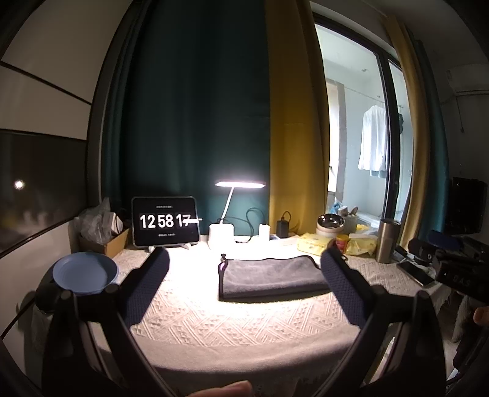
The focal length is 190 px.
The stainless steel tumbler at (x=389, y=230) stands 16 cm high.
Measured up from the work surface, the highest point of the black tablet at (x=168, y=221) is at 16 cm.
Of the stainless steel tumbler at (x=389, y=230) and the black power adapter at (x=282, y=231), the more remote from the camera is the black power adapter.
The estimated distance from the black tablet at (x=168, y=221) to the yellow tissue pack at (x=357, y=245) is 69 cm.
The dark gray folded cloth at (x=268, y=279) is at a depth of 45 cm.
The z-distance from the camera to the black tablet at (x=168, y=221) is 63 cm.
